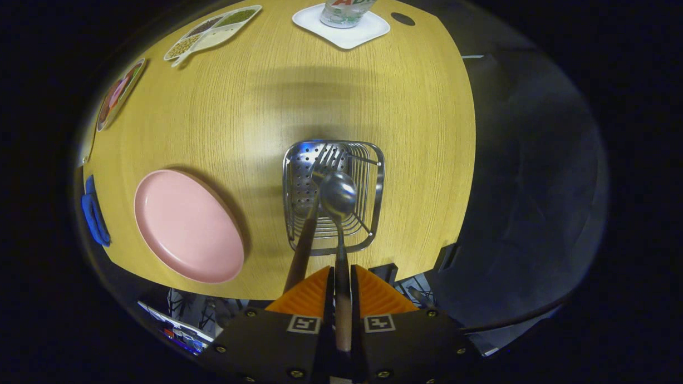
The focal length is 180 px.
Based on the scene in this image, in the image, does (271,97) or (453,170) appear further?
(453,170)

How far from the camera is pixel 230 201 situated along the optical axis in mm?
209

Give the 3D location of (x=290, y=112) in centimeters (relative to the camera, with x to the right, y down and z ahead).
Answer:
(-6.3, -11.2, 19.7)

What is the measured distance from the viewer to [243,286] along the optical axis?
0.251 meters

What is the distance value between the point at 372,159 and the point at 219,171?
7.99 inches

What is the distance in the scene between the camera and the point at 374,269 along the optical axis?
0.298 metres

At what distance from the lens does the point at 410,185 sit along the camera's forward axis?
26.8cm

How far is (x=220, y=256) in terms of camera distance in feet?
0.703

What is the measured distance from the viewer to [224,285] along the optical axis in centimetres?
24.2

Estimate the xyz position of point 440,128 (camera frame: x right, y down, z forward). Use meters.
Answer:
(0.164, -0.123, 0.255)

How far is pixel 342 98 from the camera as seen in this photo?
207mm

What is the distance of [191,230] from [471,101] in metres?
0.564

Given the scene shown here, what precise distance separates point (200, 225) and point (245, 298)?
0.640 feet

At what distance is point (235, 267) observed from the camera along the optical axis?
214mm

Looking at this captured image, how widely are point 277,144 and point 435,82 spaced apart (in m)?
0.284

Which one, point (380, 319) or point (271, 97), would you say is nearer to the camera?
point (380, 319)

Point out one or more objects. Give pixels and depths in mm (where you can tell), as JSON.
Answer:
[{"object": "pink plate", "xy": [187, 226]}, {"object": "fork", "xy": [309, 223]}, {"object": "white square coaster", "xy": [369, 31]}, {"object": "spoon", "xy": [338, 197]}, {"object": "wire cutlery holder", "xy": [373, 212]}, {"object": "table", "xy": [296, 89], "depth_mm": 189}]

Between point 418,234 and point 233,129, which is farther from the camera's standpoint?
point 418,234
